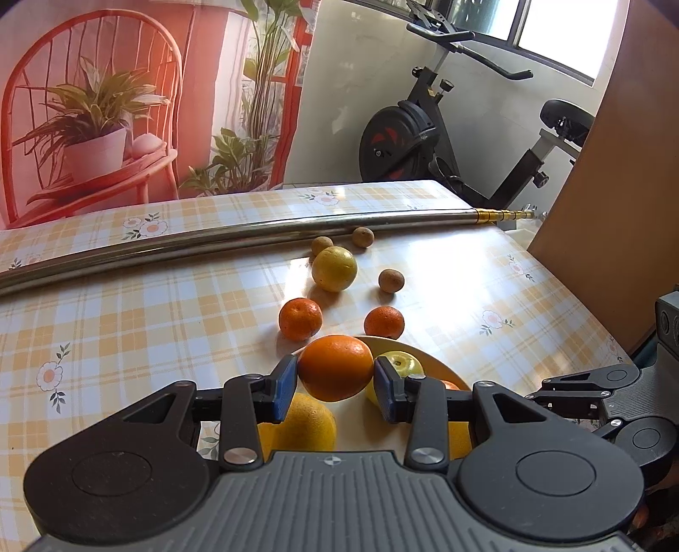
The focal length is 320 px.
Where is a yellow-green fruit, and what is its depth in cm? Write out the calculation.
Pixel: (333, 269)
Edges: (319, 286), (349, 251)
Span in pixels = sqrt((349 - 319)**2 + (286 - 251)**2) = 46 px
True span ~ 4.6 cm
Depth = focal length * true span / span in pixels = 320 * 4.6 / 46 = 32.0 cm
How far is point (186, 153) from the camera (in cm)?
66.8
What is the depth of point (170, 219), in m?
0.376
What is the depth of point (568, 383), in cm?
18.1
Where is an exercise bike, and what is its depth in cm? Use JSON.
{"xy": [404, 140], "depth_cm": 118.2}
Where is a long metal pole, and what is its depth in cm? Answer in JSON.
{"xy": [223, 238], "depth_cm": 33.0}
